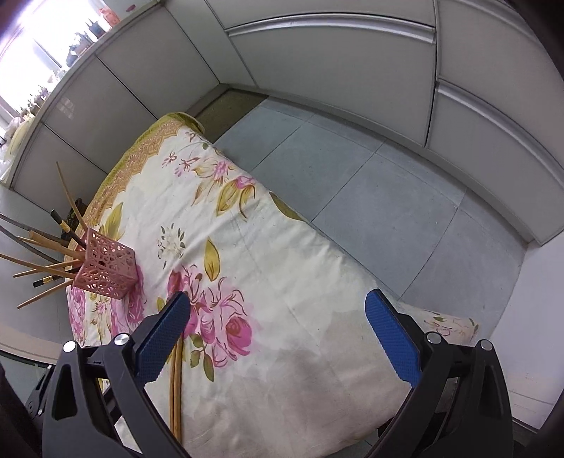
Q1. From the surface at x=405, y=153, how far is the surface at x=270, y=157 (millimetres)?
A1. 444 mm.

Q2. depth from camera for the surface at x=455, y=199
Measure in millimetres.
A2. 435 mm.

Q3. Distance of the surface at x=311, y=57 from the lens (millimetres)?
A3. 449 mm.

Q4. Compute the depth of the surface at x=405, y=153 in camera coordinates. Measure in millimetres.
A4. 538 mm.

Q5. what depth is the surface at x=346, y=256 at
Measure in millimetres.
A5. 195 mm.

